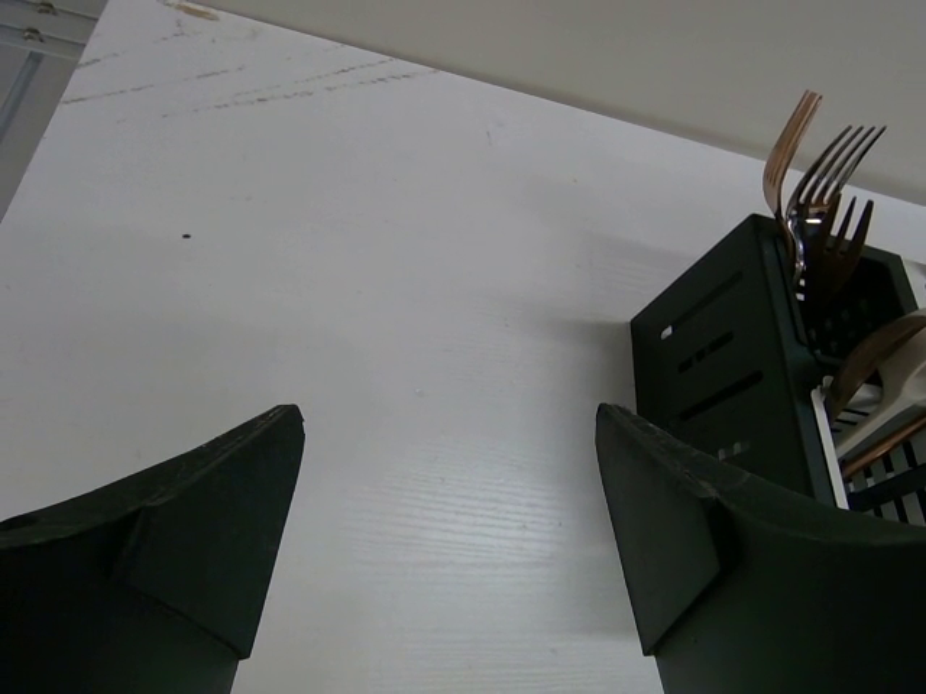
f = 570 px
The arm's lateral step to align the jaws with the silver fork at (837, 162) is 0.193 m to the right.
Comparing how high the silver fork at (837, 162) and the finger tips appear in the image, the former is higher.
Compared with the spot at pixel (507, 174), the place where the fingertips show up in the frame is lower.
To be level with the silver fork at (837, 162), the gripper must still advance 0.171 m.
